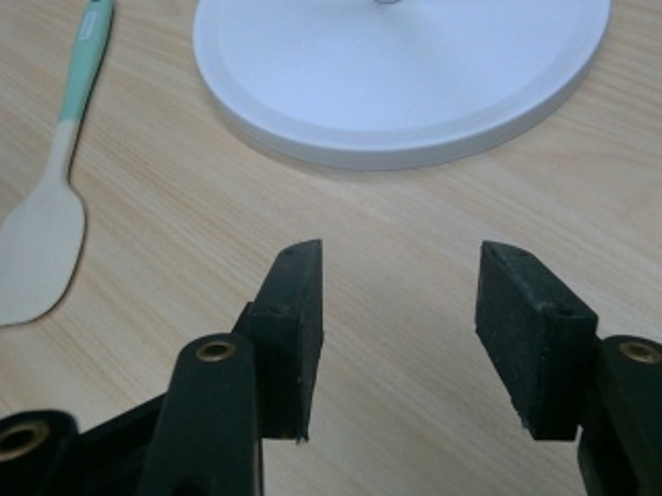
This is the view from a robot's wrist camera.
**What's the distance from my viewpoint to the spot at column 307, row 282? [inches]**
3.3in

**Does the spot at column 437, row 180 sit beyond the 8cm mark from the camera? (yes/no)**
yes

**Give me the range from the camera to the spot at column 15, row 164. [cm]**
23.3cm

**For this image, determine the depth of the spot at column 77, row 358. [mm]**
177mm

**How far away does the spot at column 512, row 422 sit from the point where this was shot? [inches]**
5.5in

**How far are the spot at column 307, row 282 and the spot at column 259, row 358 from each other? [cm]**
1.7cm

